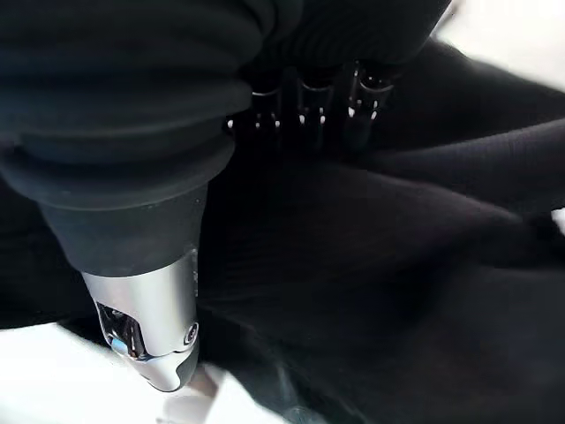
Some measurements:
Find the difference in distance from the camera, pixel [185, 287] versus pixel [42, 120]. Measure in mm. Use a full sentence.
The distance from the camera to pixel [185, 287] minus the distance to pixel [42, 120] comes out to 36mm.
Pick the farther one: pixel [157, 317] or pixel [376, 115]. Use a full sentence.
Between pixel [157, 317] and pixel [376, 115], the one lying at greater depth is pixel [376, 115].
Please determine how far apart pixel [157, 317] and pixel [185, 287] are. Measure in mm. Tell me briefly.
The distance of pixel [157, 317] from pixel [185, 287] is about 11mm.
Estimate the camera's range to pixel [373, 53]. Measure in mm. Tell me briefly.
Looking through the camera, pixel [373, 53] is about 74mm away.
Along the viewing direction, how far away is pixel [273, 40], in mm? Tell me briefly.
Measured from the camera, pixel [273, 40] is 66mm away.
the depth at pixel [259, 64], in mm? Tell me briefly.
From the lens, pixel [259, 64] is about 75mm away.
